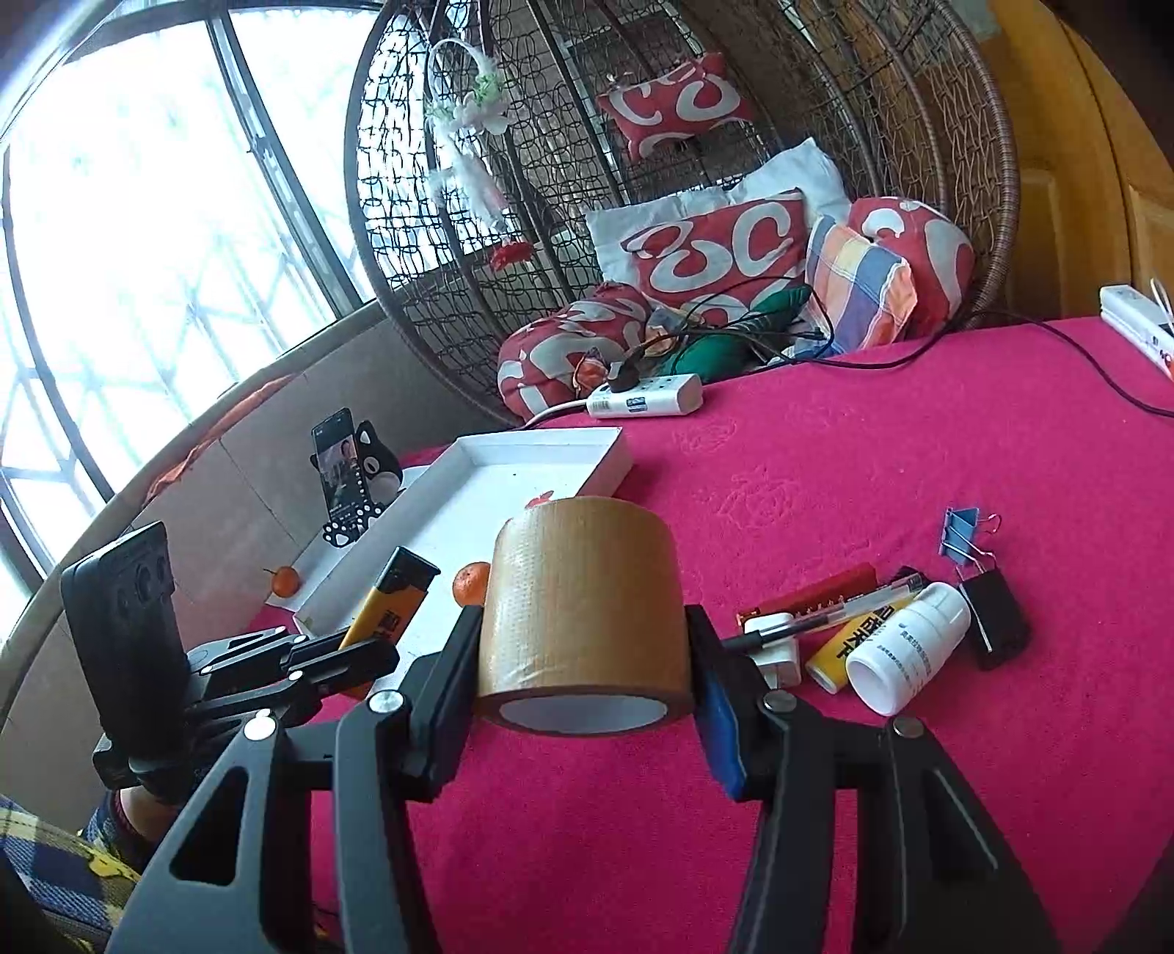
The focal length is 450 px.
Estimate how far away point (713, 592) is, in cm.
26.6
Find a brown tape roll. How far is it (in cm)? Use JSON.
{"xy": [584, 602], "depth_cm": 9.1}
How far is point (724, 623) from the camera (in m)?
0.244
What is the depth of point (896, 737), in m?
0.059
